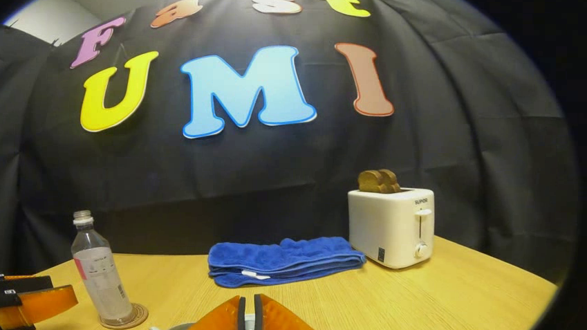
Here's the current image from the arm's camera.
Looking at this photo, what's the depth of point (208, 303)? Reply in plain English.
The camera is separated from point (208, 303) by 0.278 m.

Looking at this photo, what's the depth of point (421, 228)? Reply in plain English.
The camera is separated from point (421, 228) by 0.361 m.

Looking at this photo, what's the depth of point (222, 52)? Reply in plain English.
The camera is separated from point (222, 52) by 0.658 m.

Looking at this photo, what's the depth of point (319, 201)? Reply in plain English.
The camera is separated from point (319, 201) by 0.613 m.

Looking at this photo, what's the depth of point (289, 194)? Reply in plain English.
The camera is separated from point (289, 194) by 0.603 m.

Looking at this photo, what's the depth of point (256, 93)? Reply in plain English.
The camera is separated from point (256, 93) by 0.634 m.

